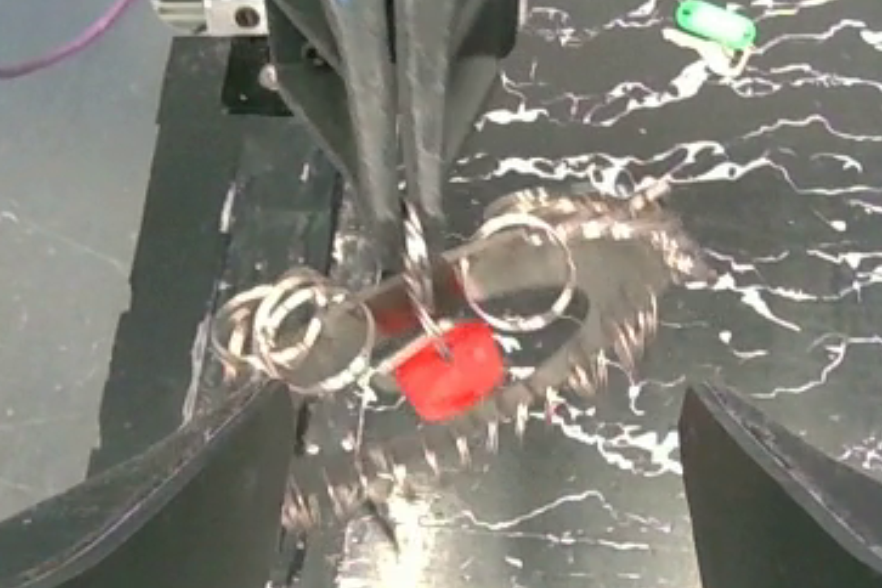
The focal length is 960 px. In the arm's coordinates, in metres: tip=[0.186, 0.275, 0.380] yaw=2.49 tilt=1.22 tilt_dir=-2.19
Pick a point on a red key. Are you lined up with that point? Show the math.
Red key: pixel (441, 385)
Where the gripper would land if it went straight down: (565, 565)
Error right in the picture ~ -0.011 m
Error up in the picture ~ 0.009 m
Picture right, in the arm's axes = (cos(yaw), sin(yaw)) = (cos(2.49), sin(2.49)) = (-0.795, 0.606)
Picture up, in the arm's axes = (-sin(yaw), cos(yaw)) = (-0.606, -0.795)
Move = error right * picture right + error up * picture up = -0.011 * (-0.795, 0.606) + 0.009 * (-0.606, -0.795) = (0.003, -0.014) m
New position = tip + move = (0.186, 0.275) + (0.003, -0.014) = (0.189, 0.261) m
Distance to move = sqrt(0.003**2 + (-0.014)**2) = 0.014 m
Lined up (within 0.02 m)? 0.014 < 0.02, so yes
